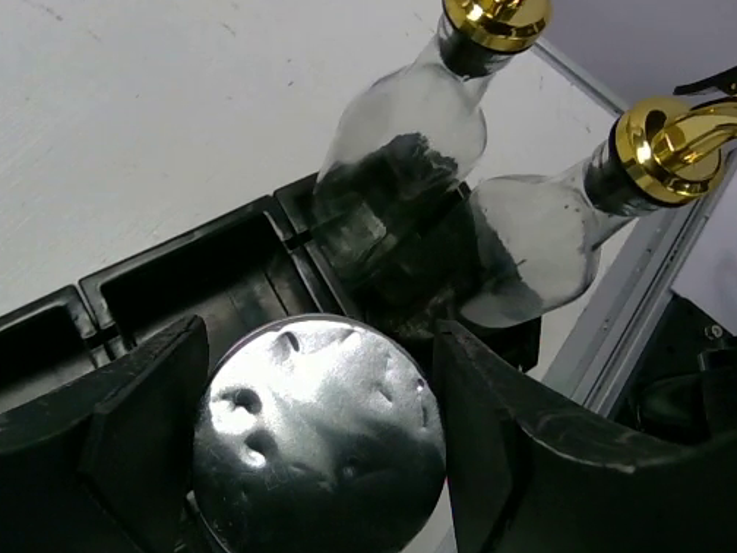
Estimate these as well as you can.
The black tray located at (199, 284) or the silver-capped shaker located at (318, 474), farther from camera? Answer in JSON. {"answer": "black tray"}
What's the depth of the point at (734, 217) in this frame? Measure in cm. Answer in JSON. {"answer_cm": 52.5}
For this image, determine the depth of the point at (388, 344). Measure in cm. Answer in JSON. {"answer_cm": 11.5}
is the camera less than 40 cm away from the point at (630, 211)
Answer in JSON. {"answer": true}
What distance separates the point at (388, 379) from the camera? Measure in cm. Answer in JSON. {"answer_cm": 11.3}
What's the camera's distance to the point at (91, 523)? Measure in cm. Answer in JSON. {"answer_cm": 8.0}
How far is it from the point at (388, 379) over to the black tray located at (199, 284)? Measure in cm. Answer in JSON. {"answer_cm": 28.9}
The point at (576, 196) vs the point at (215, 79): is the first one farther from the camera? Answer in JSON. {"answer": false}
